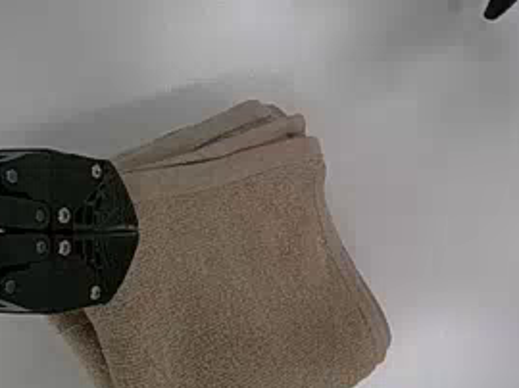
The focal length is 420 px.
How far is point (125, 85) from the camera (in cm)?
25.6
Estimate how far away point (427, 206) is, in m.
0.354
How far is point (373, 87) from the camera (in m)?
0.332
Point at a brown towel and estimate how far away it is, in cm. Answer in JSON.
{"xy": [239, 331], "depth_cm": 24.2}
